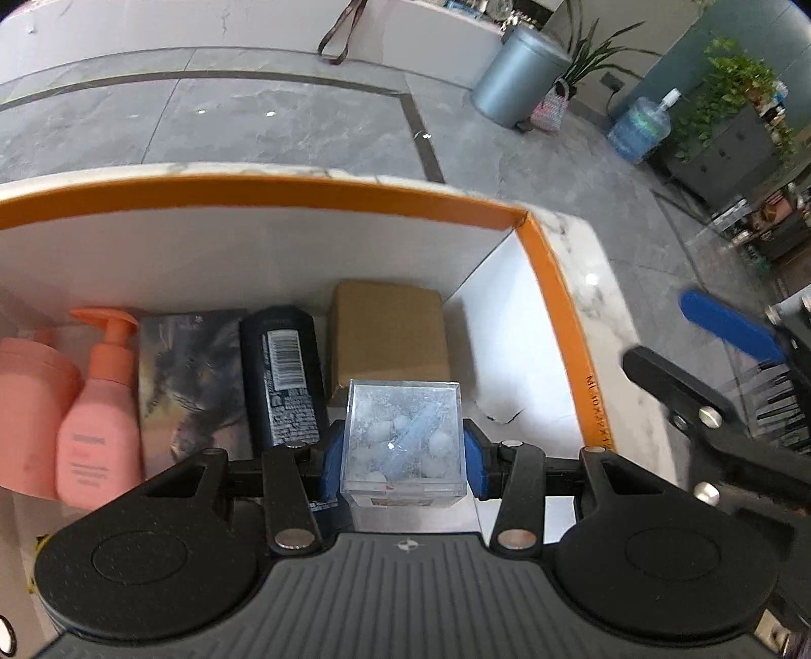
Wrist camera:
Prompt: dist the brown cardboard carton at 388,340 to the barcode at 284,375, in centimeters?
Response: Close to 5.4 cm.

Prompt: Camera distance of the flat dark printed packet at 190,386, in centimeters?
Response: Its depth is about 16.2 cm.

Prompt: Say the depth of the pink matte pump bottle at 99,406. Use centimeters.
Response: It's 12.7 cm away.

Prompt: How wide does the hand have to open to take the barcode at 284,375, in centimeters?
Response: I'd say 1.6 cm.

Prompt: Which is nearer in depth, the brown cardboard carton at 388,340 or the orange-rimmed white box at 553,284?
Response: The orange-rimmed white box, by the look of it.

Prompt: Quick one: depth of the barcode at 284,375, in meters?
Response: 0.175 m.

